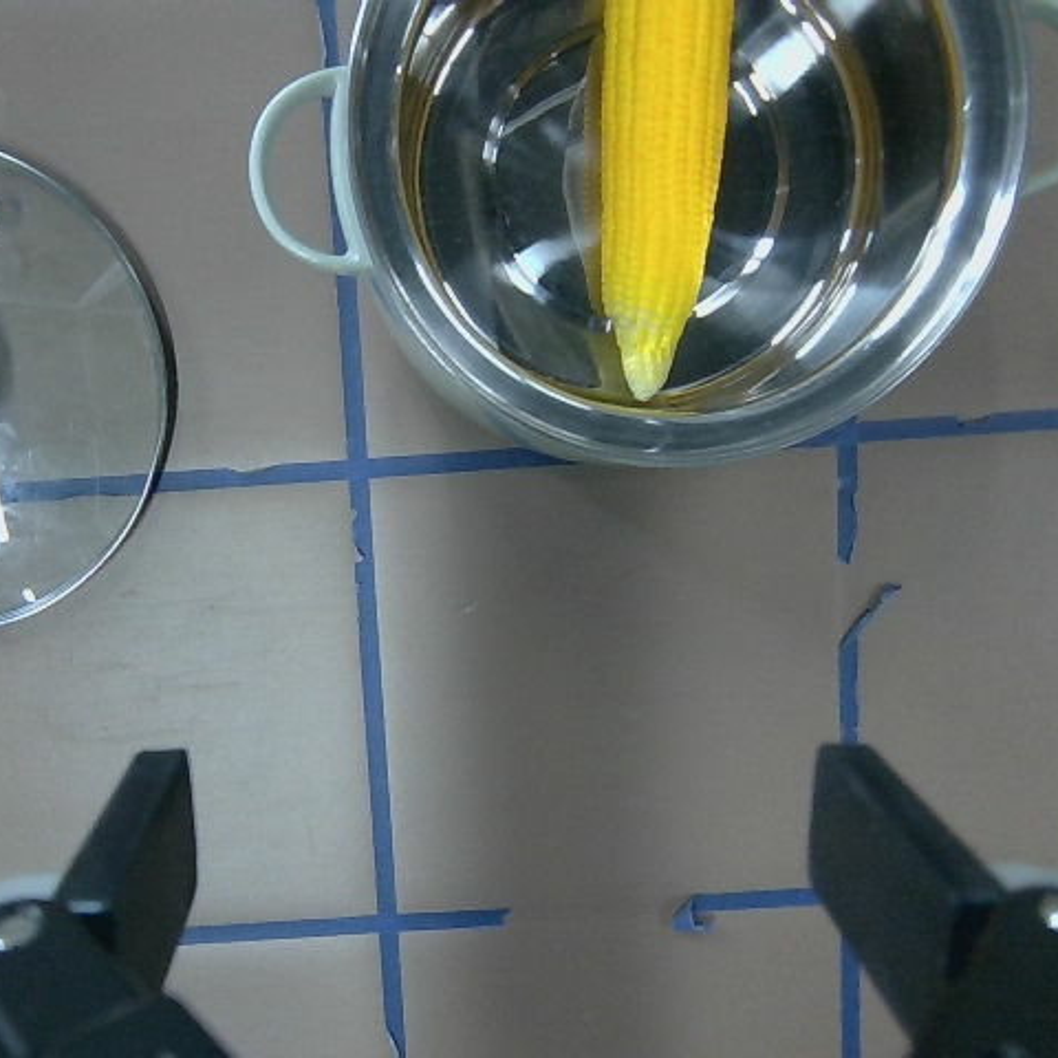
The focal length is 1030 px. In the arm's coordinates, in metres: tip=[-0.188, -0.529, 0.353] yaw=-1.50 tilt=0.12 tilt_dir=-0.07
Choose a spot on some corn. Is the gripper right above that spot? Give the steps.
Corn: at (664, 45)
Where the gripper would land: (454, 539)
Gap right in the image ≈ 0.076 m
Gap up in the image ≈ 0.192 m
Image right, in the arm's axes = (cos(yaw), sin(yaw)) = (cos(-1.50), sin(-1.50)) = (0.071, -0.997)
Image up, in the arm's axes = (-sin(yaw), cos(yaw)) = (0.997, 0.071)
Move = gap right * image right + gap up * image up = 0.076 * (0.071, -0.997) + 0.192 * (0.997, 0.071) = (0.197, -0.062) m
Target = tip + move = (-0.188, -0.529) + (0.197, -0.062) = (0.009, -0.591) m
Distance to move = sqrt(0.197^2 + (-0.062)^2) = 0.207 m
Lined up (within 0.02 m)? 0.207 >= 0.02, so no
